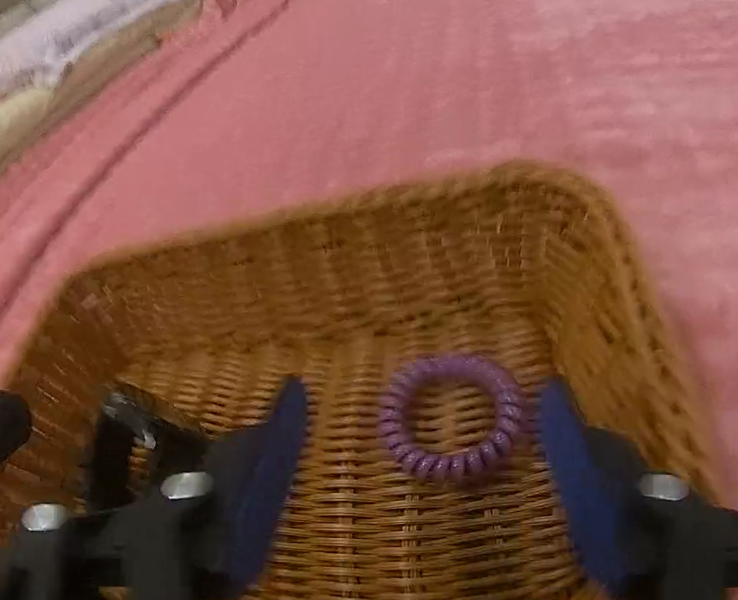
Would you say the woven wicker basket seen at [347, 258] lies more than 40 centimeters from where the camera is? no
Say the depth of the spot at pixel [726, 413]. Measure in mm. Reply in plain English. In this image, the depth of the spot at pixel [726, 413] is roughly 153 millimeters.
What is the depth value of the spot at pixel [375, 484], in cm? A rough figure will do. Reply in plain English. The camera is separated from the spot at pixel [375, 484] by 18 centimeters.
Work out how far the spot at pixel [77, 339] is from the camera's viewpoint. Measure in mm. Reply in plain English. The spot at pixel [77, 339] is at a depth of 251 millimeters.
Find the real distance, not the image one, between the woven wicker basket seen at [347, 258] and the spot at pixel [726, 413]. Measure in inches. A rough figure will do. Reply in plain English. The real-world distance between the woven wicker basket seen at [347, 258] and the spot at pixel [726, 413] is approximately 7 inches.
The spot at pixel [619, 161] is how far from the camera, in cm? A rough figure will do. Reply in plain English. From where the picture was taken, the spot at pixel [619, 161] is about 27 centimeters away.
